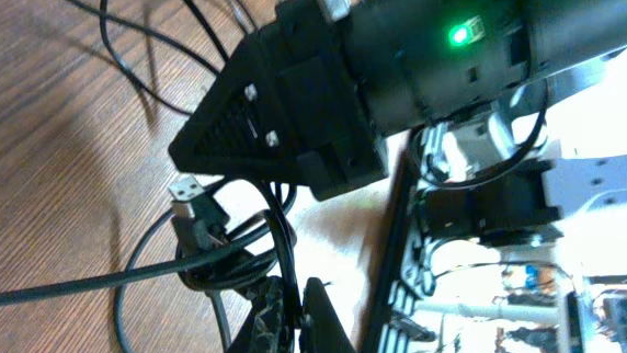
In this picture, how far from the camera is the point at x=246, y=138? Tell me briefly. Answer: Maybe 15 centimeters.
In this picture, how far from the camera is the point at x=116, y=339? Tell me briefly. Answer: Maybe 20 centimeters.
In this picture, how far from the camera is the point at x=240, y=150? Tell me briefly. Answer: Maybe 16 centimeters.
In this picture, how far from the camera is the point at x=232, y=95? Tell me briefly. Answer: Maybe 15 centimeters.
